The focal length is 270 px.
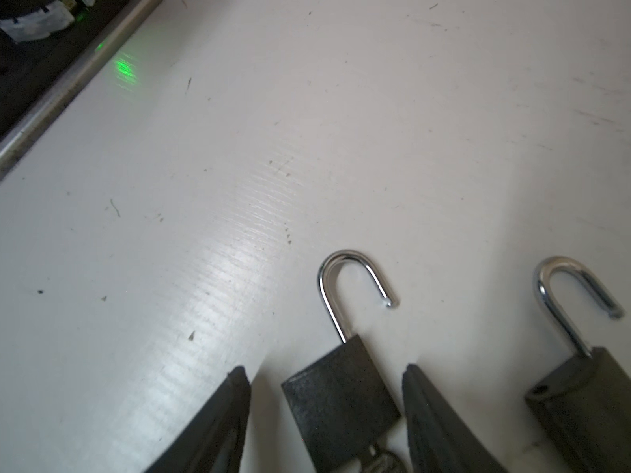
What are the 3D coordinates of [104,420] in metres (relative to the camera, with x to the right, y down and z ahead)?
(-0.080, 0.066, 0.106)

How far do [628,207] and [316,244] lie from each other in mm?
138

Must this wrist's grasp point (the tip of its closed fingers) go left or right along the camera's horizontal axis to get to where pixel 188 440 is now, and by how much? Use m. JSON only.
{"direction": "left", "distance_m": 0.033}

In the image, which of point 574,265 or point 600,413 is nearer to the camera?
point 600,413

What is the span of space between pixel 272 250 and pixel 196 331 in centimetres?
4.4

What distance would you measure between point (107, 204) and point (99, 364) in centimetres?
6.9

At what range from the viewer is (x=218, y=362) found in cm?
10.8

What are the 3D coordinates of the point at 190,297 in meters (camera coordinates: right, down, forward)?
(-0.054, 0.024, 0.117)

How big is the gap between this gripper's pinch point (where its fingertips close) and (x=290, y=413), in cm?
1.8

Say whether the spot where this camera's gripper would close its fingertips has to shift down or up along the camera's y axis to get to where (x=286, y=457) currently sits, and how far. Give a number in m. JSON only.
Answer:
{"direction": "down", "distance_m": 0.025}

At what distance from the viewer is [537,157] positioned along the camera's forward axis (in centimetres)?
12.2

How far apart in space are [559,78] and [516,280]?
0.111m

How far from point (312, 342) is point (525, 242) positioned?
0.099m

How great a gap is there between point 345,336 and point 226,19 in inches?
7.57

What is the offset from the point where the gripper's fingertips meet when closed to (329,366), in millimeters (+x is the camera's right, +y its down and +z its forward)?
(2, -5, 1)

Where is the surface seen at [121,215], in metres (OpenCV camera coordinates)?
(-0.095, -0.010, 0.133)

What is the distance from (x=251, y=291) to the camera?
0.115 meters

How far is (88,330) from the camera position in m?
0.117

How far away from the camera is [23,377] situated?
0.114 metres

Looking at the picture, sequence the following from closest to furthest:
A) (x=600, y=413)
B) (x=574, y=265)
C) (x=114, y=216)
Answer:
(x=600, y=413) → (x=574, y=265) → (x=114, y=216)

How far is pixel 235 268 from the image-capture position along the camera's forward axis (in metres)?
0.119

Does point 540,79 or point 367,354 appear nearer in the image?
point 367,354

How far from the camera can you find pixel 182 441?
6.6 cm

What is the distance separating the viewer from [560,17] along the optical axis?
0.484 ft

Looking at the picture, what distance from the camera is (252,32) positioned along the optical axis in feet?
0.540

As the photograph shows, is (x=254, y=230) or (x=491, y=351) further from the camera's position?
(x=254, y=230)

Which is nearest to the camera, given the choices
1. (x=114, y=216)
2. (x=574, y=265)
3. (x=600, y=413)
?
(x=600, y=413)
